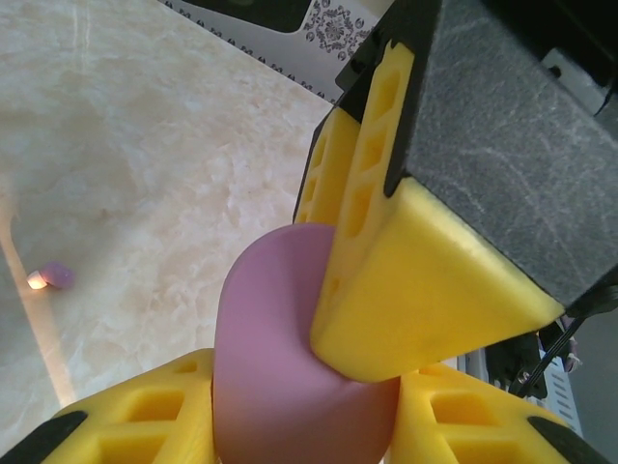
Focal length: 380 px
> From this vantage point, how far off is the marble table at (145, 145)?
approx. 38.3 cm
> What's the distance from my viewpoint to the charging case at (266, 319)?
approx. 7.4 cm
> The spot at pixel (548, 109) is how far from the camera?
approx. 5.6 cm
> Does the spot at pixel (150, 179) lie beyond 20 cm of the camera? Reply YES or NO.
YES
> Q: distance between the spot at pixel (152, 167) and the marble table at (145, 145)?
approx. 3.1 cm
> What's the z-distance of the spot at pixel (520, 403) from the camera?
approx. 6.7 cm
